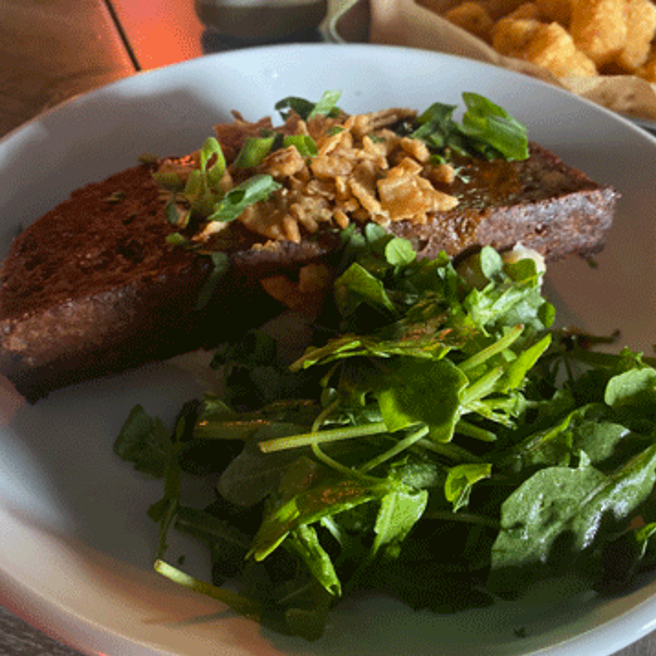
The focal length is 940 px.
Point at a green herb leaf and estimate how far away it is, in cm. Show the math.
Position in the image: (244, 196)
Endpoints: (207, 218), (275, 180)
Size in the image = √((275 − 207)² + (218 − 180)²) = 78 px
True size ≈ 2.2 cm
Depth = focal length × true size ÷ size in the image = 940 × 2.2 ÷ 78 = 26.5 cm
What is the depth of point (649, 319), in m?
0.288
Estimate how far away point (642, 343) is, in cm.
28.4
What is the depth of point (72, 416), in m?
0.262
